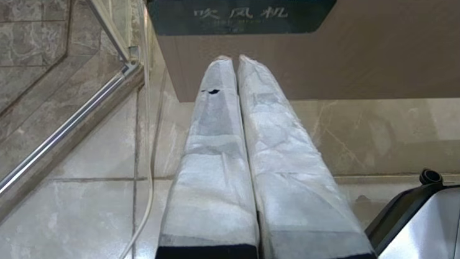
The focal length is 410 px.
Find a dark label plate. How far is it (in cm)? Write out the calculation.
Location: (239, 14)
Opposite edges: (150, 16), (329, 12)
Apparent size = √((329 - 150)² + (16 - 12)²) = 179 px
Real size ≈ 9.5 cm
Depth = focal length × real size / apparent size = 410 × 9.5 / 179 = 21.8 cm
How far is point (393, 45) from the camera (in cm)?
24.9
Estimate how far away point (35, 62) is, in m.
0.614
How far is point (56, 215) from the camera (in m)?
0.569
